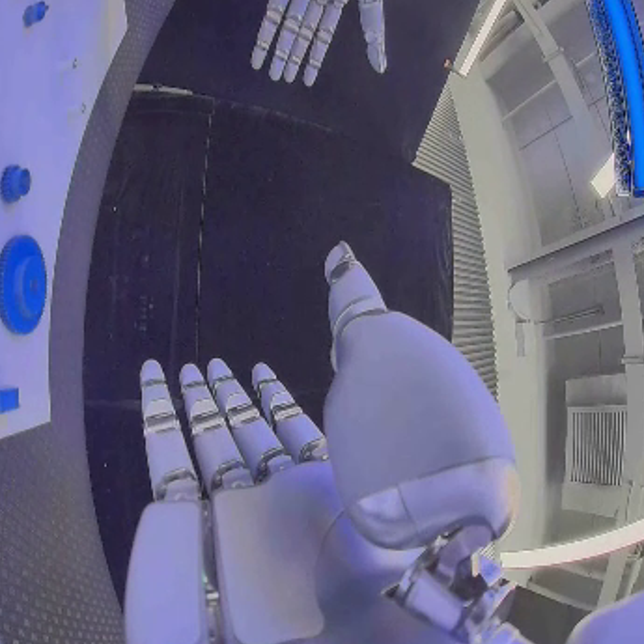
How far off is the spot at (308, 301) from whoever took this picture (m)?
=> 0.904m
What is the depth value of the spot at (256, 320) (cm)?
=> 83.9cm
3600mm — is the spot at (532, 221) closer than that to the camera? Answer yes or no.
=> yes
